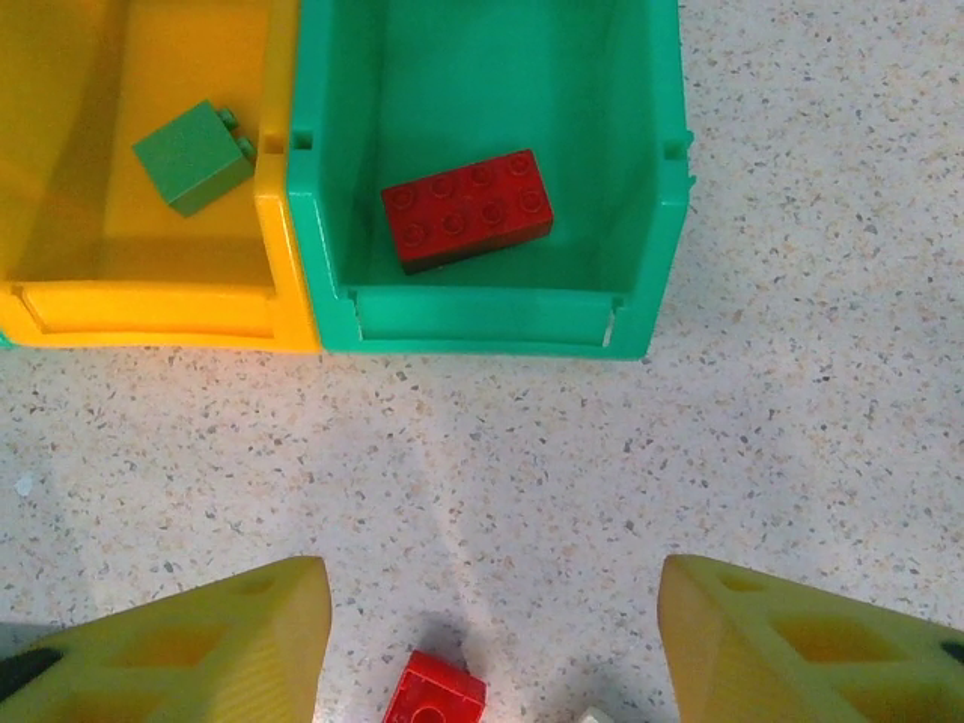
If a tape measure were stretched from the green lego seen at (193,155) to the loose red lego seen at (434,695), which way would it unroll in the image, left or right?
(1) left (2) right
Answer:
(2) right
Measured horizontally, which side edge of the photo is a longer distance from the orange-yellow container seen at (152,309): right or left?
(1) left (2) right
Answer:
(2) right
If the image is turned a quarter turn counterclockwise, does the green lego seen at (193,155) end up lower or higher than the loose red lego seen at (434,695)?
(1) higher (2) lower
Answer:
(2) lower
